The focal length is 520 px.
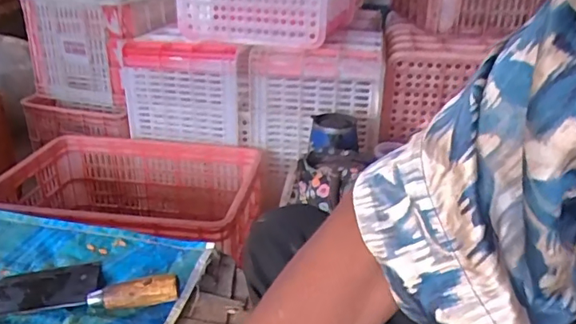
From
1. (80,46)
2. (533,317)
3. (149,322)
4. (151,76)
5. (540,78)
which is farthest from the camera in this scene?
(80,46)

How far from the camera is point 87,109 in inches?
55.92

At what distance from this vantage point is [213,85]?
1200mm

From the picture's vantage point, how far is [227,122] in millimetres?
1264

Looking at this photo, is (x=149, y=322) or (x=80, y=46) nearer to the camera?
(x=149, y=322)

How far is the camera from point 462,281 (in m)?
0.284

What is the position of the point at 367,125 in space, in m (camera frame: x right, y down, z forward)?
(0.181, -0.083, 1.191)

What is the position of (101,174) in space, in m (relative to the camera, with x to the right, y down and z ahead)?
(-0.460, 0.031, 1.259)

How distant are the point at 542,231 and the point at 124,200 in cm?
116.6

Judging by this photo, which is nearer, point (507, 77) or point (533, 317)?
point (507, 77)

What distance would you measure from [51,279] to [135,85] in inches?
26.40

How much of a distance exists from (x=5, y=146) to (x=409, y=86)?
3.409ft

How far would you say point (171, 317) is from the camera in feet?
1.900

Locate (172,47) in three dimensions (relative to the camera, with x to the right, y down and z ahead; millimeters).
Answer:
(-261, -260, 1171)

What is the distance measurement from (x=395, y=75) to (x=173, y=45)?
511 millimetres

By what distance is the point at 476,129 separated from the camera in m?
0.268

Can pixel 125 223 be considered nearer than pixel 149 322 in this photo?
No

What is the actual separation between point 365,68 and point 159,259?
693mm

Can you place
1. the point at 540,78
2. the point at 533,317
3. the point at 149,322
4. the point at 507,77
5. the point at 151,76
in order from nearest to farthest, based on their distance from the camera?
the point at 540,78 < the point at 507,77 < the point at 533,317 < the point at 149,322 < the point at 151,76

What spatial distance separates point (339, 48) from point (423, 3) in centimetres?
32.3

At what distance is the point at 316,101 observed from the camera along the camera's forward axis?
1.184 m

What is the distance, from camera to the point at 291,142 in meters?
1.223

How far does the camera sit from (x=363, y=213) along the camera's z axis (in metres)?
0.311
